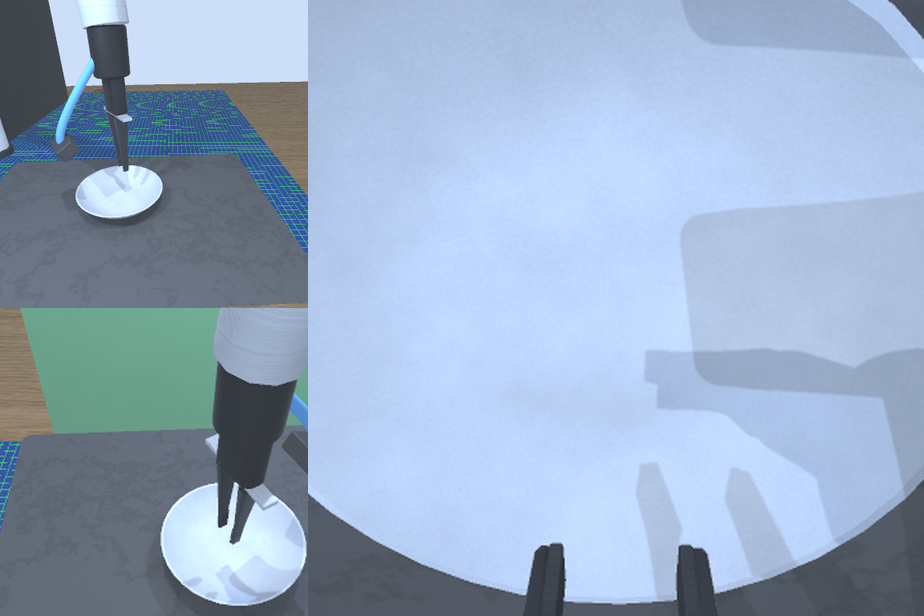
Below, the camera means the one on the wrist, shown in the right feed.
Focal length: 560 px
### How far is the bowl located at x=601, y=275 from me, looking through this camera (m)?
0.149 m

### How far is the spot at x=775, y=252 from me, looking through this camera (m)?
0.143 m

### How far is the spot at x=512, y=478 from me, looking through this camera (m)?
0.178 m

